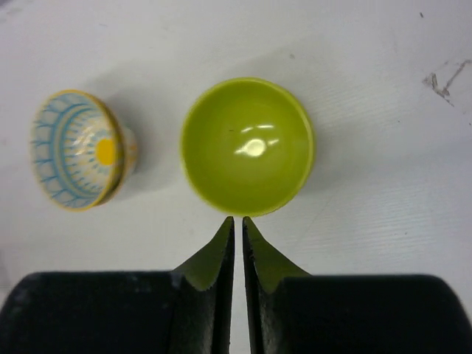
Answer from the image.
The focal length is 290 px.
1. Depth to the lime-green bowl at x=248, y=140, please.
A: 0.433 metres
B: 0.283 metres
B
2. Please report the left/right offset of the lime-green bowl at x=248, y=140 from the gripper. [metres]
Right by 0.007 metres
